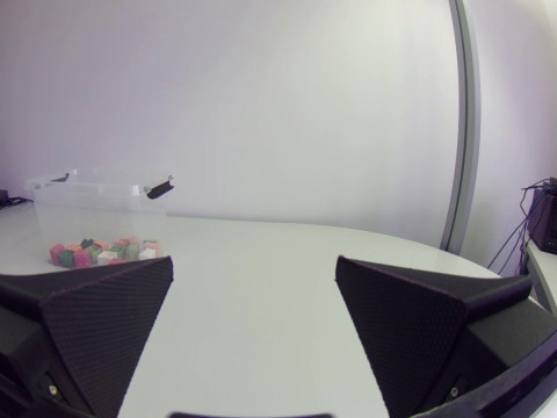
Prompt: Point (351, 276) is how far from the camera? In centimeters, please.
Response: 9.4

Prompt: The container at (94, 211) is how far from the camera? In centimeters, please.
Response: 35.0

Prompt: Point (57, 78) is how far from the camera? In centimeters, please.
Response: 62.8

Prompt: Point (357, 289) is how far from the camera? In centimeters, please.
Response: 8.8

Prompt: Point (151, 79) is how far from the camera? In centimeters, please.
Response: 67.9

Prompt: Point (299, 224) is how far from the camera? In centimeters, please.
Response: 79.5

